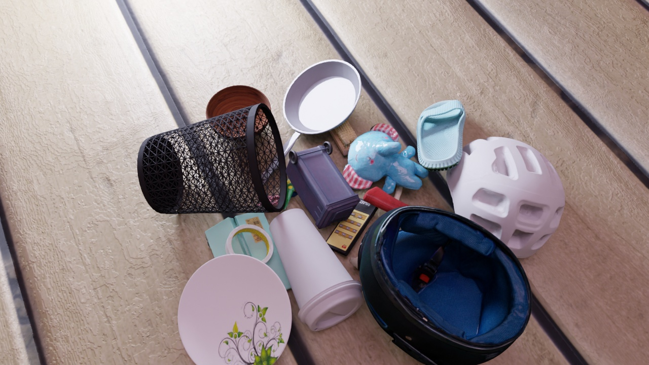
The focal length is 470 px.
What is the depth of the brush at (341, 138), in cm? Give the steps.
Opposite edges: (331, 130), (346, 156)
Physical size parallel to the image plane ≈ 7.1 cm
Apparent size = sqrt((346 - 331)^2 + (156 - 130)^2) = 30 px
Distance = focal length * physical size / apparent size = 470 * 7.1 / 30 = 111.2 cm
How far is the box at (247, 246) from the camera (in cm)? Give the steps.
Opposite edges: (259, 212), (286, 289)
Physical size parallel to the image plane ≈ 16.6 cm
Apparent size = sqrt((286 - 259)^2 + (289 - 212)^2) = 82 px
Distance = focal length * physical size / apparent size = 470 * 16.6 / 82 = 95.1 cm
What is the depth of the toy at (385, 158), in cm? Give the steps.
Opposite edges: (342, 171), (428, 171)
Physical size parallel to the image plane ≈ 18.6 cm
Apparent size = 428 - 342 = 86 px
Distance = focal length * physical size / apparent size = 470 * 18.6 / 86 = 101.7 cm
